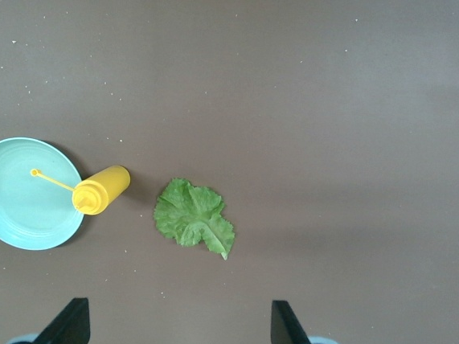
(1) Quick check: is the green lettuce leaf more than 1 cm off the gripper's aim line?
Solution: Yep
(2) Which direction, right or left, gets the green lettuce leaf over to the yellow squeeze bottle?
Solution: Left
